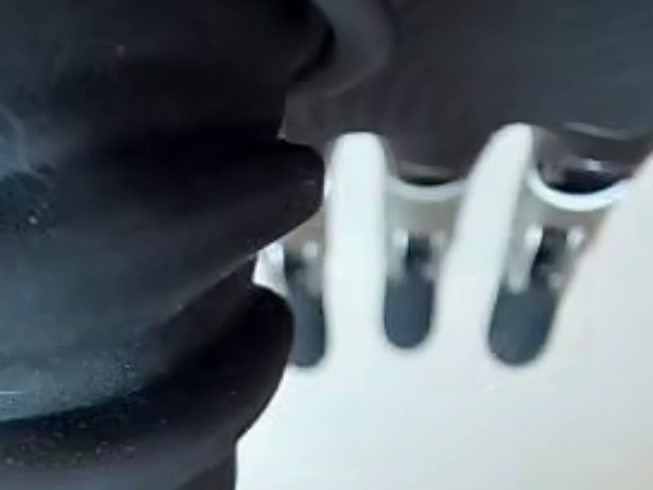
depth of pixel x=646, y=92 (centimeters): 9.0
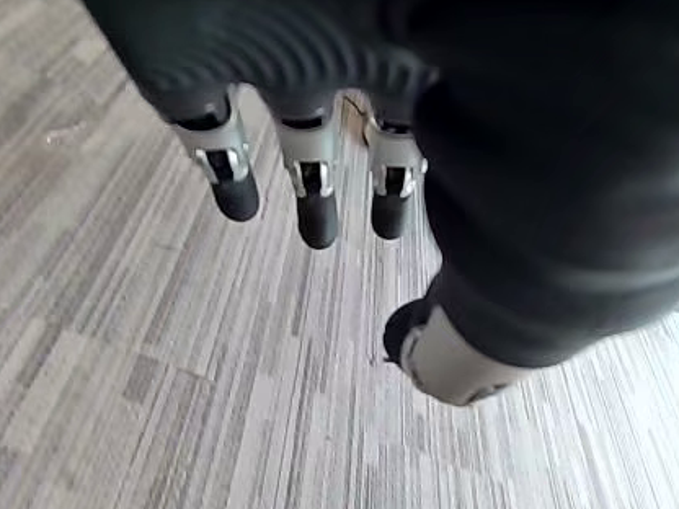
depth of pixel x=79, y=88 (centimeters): 93.1
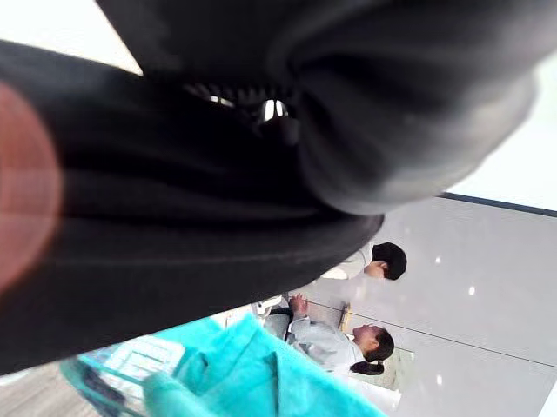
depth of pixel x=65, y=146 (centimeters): 6.3
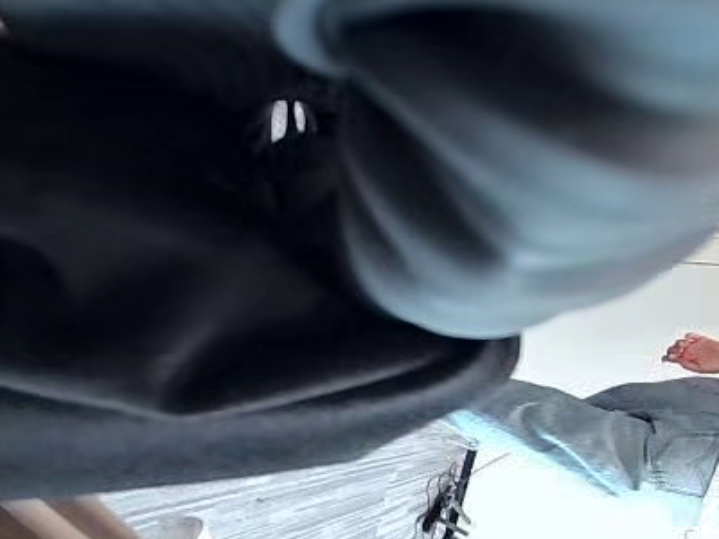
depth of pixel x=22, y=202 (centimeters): 7.6
